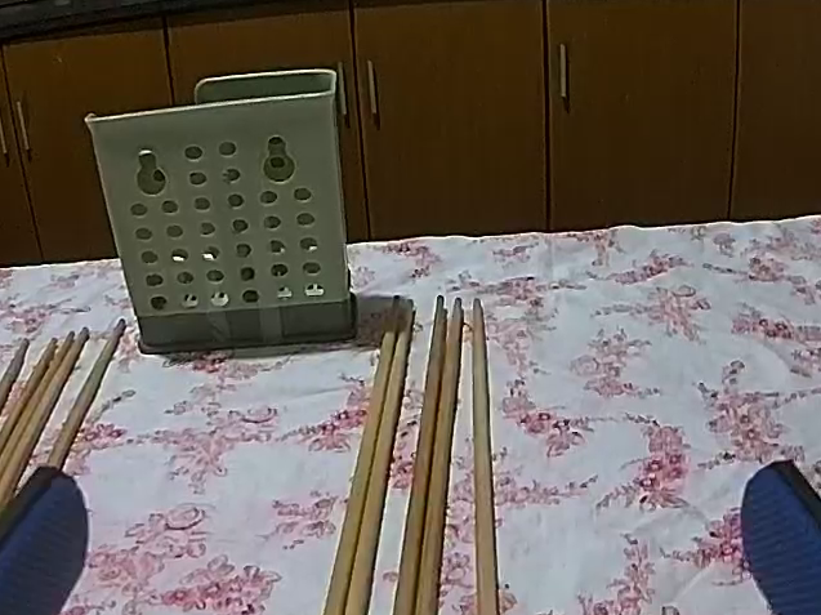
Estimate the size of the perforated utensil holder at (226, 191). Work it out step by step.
Real span ≈ 15.4 cm
Edges: (209, 79), (231, 346)
Span in pixels = √((231 - 209)² + (346 - 79)²) = 268 px
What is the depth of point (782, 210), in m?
1.648
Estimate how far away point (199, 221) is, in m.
0.409
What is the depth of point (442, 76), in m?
1.526
